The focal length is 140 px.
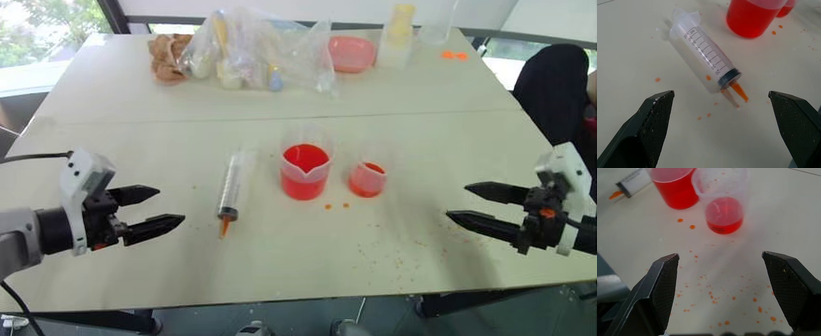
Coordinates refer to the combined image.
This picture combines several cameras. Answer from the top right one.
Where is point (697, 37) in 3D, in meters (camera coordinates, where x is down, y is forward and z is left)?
(-0.074, 0.215, 0.018)

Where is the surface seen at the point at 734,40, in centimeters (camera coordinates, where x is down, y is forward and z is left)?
(-8.7, 26.9, -5.0)

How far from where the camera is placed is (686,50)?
23.6cm

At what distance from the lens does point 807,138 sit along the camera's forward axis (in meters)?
0.063

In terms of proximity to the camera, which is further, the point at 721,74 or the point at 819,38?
the point at 819,38

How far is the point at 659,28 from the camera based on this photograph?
0.246 m

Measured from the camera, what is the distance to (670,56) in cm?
22.4

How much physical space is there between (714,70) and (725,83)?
2.5 centimetres

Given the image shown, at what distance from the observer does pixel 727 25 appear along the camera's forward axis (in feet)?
0.928

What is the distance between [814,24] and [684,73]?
1.170 feet

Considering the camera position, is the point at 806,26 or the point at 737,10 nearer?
the point at 737,10

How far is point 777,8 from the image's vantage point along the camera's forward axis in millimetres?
222

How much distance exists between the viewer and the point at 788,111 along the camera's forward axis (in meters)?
0.079

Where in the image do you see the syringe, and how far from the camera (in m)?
(705,57), 0.208 m

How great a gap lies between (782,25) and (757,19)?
12.0 cm

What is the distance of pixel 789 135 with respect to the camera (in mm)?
76

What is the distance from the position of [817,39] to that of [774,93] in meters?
0.328

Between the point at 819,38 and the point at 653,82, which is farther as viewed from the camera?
the point at 819,38
